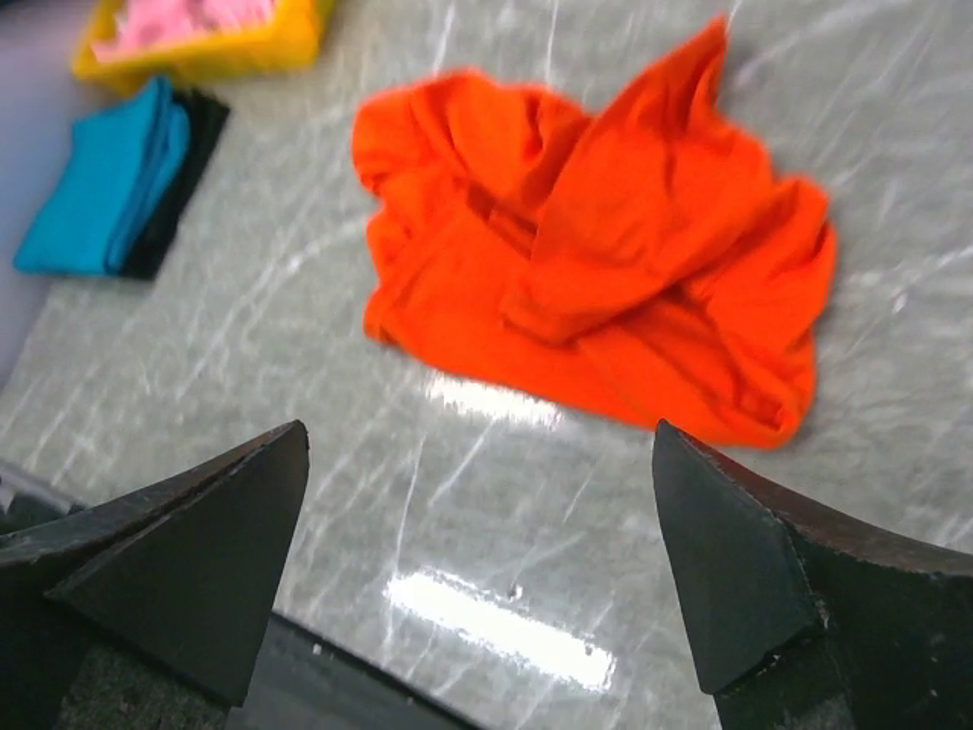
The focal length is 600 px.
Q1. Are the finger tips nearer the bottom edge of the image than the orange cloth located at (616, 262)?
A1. Yes.

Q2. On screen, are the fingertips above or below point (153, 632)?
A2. Above.

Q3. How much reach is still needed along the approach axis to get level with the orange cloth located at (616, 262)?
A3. About 19.3 cm.

